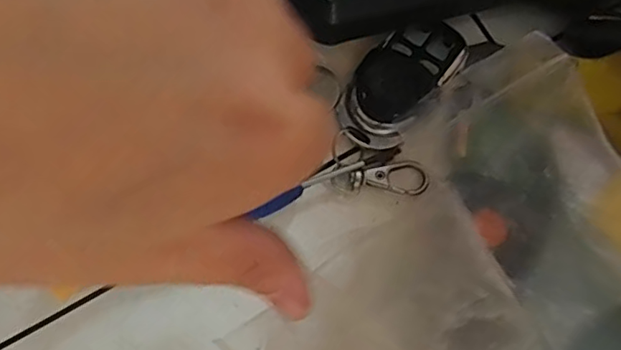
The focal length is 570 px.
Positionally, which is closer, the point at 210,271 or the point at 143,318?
the point at 210,271

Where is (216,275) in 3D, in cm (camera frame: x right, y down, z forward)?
(-2.1, 2.2, 12.5)

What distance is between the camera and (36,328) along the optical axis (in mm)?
190

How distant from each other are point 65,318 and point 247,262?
0.097 meters

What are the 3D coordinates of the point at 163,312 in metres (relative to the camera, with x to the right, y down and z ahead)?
(-0.050, 0.047, 0.193)

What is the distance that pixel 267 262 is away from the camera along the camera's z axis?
0.436 ft

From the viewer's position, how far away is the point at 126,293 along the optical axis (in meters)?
0.194

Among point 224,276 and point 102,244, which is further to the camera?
point 224,276

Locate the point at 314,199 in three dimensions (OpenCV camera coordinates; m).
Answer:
(0.001, 0.009, 0.202)

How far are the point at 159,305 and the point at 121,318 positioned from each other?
0.52 inches

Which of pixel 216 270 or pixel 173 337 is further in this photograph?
pixel 173 337

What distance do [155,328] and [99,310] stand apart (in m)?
0.020

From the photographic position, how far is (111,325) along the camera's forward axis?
19.1 centimetres

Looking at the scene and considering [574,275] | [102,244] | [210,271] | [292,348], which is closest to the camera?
[102,244]

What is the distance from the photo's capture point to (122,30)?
0.292 ft

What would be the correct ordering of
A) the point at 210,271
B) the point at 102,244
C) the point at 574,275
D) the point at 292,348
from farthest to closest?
the point at 292,348
the point at 574,275
the point at 210,271
the point at 102,244

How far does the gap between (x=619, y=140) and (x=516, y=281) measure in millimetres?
67

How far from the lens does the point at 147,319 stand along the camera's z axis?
0.192 metres

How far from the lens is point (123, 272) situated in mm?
108

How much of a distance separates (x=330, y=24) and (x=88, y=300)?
4.88 inches

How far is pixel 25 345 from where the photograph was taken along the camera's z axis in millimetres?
188

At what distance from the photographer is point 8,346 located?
187 mm

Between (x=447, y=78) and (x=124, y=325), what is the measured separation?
0.141 m
